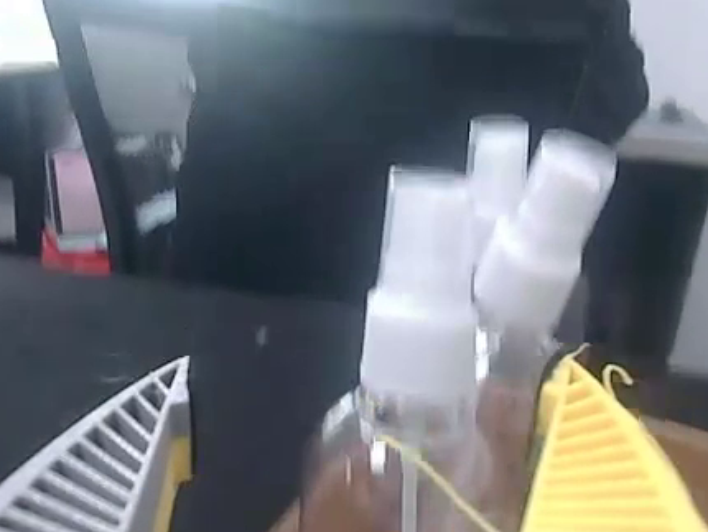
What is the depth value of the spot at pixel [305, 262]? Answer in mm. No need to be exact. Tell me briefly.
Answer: The depth is 597 mm.
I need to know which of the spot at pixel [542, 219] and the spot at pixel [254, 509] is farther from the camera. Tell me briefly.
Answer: The farther one is the spot at pixel [254, 509].
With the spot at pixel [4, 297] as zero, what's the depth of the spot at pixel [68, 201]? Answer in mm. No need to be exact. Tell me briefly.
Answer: Roughly 915 mm farther from the camera.
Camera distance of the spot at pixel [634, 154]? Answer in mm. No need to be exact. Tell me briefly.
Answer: It's 1536 mm away.
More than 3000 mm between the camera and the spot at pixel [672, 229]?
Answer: no
